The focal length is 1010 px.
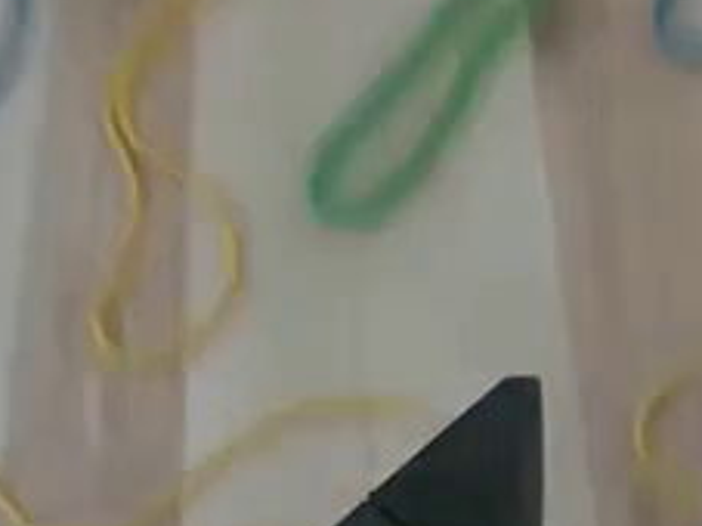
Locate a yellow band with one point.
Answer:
(660, 422)

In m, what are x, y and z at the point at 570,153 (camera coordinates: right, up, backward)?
(0.049, 0.024, -0.216)

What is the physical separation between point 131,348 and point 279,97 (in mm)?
69

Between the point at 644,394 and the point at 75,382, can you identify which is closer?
the point at 644,394

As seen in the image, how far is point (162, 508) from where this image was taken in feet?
0.739

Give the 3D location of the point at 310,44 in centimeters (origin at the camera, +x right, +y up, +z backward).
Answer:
(-0.9, 5.5, -25.6)

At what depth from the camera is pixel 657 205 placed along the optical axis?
8.01 inches

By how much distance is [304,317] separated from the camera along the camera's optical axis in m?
0.228

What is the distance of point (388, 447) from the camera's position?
0.209 meters

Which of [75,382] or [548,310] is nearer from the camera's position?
[548,310]

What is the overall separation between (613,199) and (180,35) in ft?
0.422

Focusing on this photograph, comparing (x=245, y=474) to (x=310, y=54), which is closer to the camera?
(x=245, y=474)

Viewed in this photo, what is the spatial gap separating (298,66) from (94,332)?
80mm

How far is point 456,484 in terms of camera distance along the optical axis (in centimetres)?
7.8

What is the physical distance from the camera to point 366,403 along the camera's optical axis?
21.5cm

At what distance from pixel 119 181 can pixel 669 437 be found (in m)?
0.151

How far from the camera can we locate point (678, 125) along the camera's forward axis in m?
0.208

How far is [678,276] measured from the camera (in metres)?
0.196
